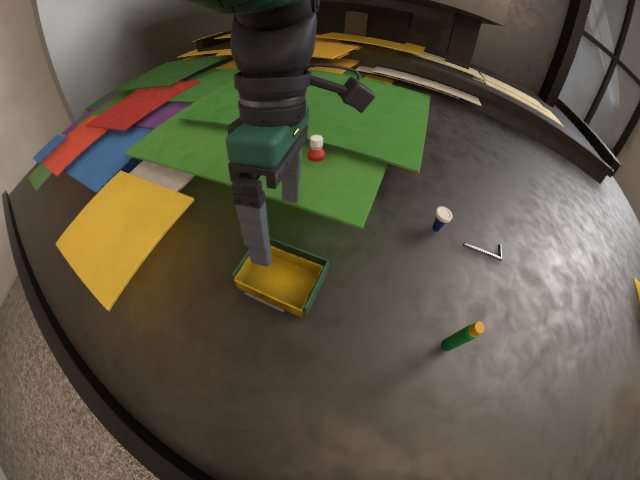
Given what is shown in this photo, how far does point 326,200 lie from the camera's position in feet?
1.343

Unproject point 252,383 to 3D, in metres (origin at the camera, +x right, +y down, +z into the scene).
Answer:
(-0.099, 0.210, 0.313)

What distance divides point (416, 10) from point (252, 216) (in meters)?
2.202

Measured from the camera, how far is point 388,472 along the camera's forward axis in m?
0.234

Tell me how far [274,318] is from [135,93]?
1324 mm

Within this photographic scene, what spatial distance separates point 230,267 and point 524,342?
58.6 cm

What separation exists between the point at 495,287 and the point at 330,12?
1738 mm

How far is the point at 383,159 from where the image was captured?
45.8cm

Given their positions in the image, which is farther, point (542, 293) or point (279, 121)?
point (542, 293)

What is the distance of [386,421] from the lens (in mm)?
284

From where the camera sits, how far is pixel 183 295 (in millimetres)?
388

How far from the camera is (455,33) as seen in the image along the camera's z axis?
2.976 ft

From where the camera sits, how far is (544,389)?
277 mm

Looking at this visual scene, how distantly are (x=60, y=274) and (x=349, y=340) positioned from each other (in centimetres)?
70.7

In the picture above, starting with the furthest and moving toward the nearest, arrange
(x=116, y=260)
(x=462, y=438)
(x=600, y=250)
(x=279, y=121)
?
1. (x=600, y=250)
2. (x=116, y=260)
3. (x=462, y=438)
4. (x=279, y=121)

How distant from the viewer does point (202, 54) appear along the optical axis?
1.219m

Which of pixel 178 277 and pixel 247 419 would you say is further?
pixel 178 277

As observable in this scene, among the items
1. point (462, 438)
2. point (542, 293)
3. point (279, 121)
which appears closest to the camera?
point (279, 121)

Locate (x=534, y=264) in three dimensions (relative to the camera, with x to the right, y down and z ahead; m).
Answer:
(0.522, 0.060, 0.445)

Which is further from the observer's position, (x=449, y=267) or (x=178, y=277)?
(x=449, y=267)

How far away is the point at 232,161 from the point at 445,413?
0.438 meters

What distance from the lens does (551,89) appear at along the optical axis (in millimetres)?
1043

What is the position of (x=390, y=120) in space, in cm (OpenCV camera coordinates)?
(17.9, -30.3, 56.4)
